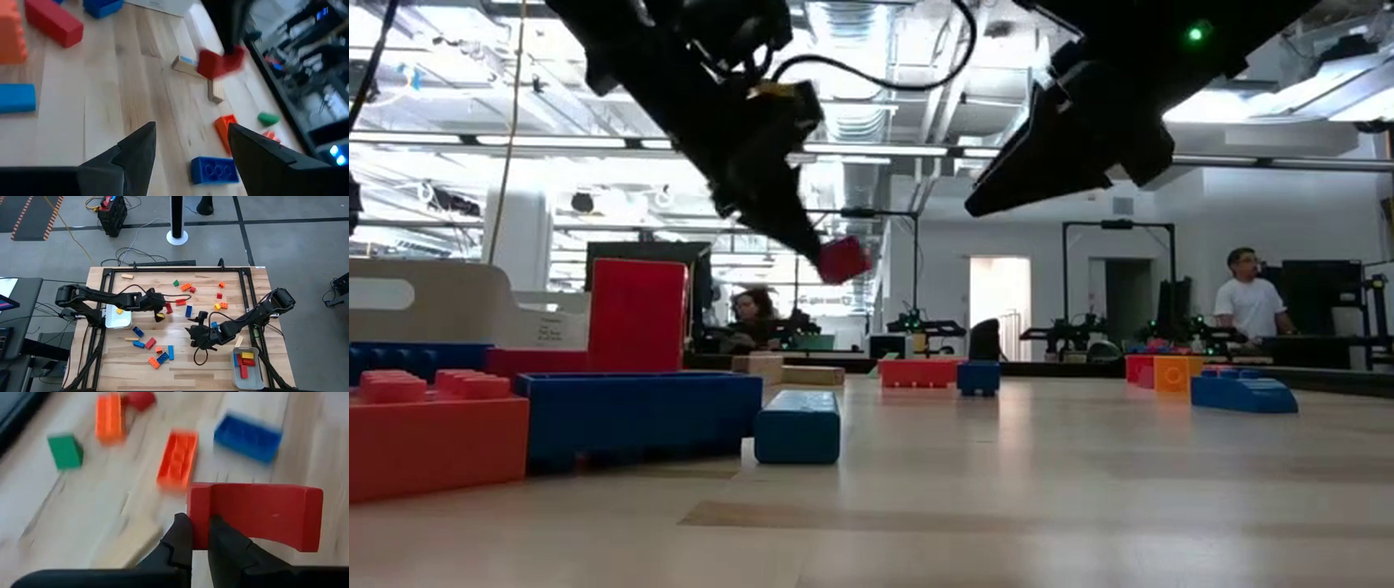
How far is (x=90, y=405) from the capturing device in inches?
12.15

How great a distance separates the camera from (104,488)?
0.819ft

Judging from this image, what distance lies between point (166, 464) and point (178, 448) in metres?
0.023

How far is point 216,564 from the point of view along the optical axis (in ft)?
0.264

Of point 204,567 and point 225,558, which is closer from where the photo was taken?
point 225,558

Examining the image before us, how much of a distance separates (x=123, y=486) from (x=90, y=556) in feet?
0.260

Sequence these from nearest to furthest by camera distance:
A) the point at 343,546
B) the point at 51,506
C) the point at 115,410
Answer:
the point at 343,546 < the point at 51,506 < the point at 115,410

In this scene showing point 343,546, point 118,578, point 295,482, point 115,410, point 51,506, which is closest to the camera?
point 118,578

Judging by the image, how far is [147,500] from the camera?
23.7 cm

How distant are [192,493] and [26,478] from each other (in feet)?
0.830

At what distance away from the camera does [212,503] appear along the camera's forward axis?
0.361 feet

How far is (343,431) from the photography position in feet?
0.796

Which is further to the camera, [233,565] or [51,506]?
[51,506]

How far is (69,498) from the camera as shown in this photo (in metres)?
0.250

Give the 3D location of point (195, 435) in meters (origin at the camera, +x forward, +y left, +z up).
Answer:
(0.236, -0.022, 0.059)

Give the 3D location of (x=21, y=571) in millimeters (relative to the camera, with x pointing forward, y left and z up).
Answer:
(221, 152, -81)

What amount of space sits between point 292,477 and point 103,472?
0.207m

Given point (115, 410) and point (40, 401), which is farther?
point (40, 401)

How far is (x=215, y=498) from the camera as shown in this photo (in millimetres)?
110

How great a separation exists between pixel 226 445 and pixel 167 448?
65mm

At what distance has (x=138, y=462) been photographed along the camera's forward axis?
259 millimetres

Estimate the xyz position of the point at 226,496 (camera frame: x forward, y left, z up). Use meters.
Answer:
(0.109, -0.026, -0.003)

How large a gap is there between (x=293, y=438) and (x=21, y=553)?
31.8cm
